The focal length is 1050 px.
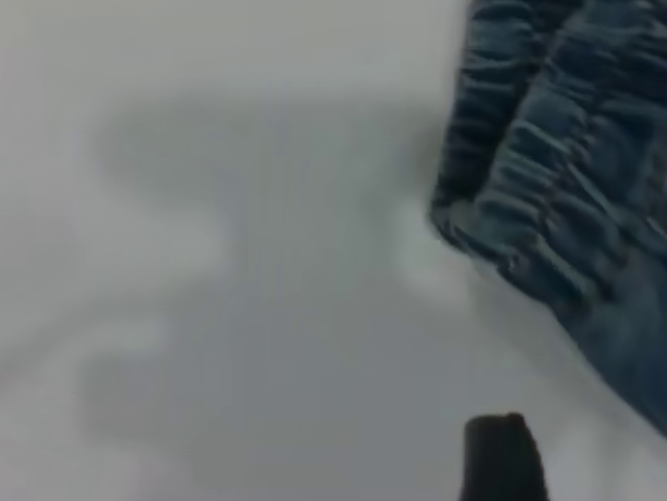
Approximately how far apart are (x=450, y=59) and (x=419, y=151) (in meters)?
0.03

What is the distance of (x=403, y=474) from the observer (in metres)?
0.29

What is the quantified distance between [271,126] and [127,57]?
0.04 metres

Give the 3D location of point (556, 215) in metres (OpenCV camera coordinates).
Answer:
(0.056, -0.009, 0.261)

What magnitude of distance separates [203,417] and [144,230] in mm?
54

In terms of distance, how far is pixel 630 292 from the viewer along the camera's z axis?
0.27 metres

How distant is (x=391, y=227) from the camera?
0.978 ft

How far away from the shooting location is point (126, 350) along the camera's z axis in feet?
0.95

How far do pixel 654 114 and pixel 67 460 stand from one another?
17.9 centimetres

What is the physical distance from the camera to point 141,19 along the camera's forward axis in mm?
297

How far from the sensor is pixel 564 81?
10.45 inches

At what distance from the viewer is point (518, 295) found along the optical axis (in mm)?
299

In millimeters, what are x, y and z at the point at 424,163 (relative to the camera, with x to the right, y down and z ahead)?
(26, -25, 300)

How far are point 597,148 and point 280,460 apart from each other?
0.393ft

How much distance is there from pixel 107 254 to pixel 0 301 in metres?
0.03

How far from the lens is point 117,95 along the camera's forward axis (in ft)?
0.97

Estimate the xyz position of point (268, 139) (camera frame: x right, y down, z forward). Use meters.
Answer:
(-0.018, -0.031, 0.297)

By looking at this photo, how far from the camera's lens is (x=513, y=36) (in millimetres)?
279
